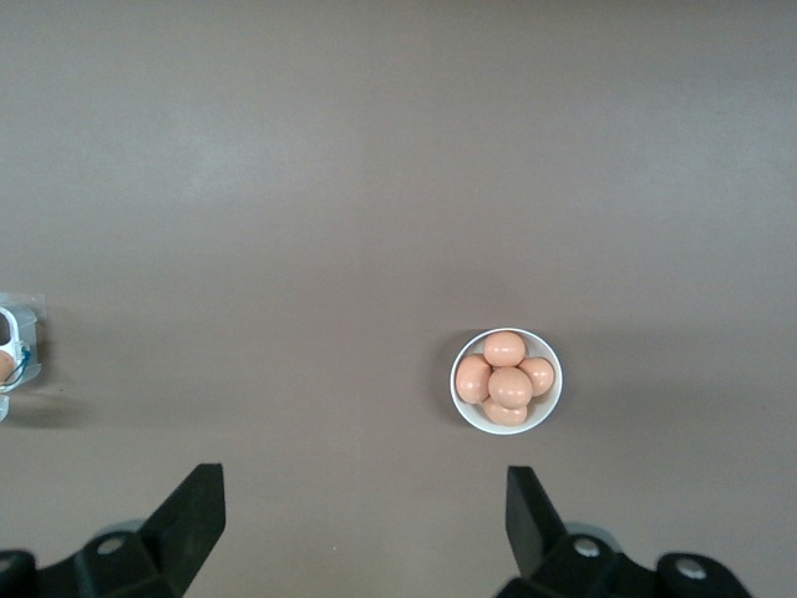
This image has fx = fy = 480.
If this photo were mirrored horizontally, on which side of the orange-brown egg at <538, 368> would the gripper appear, left or right?
Right.
Where should a robot be, left or right of the orange-brown egg at <538, 368>, to pull it away from the side edge of the picture it's nearest?
Left.
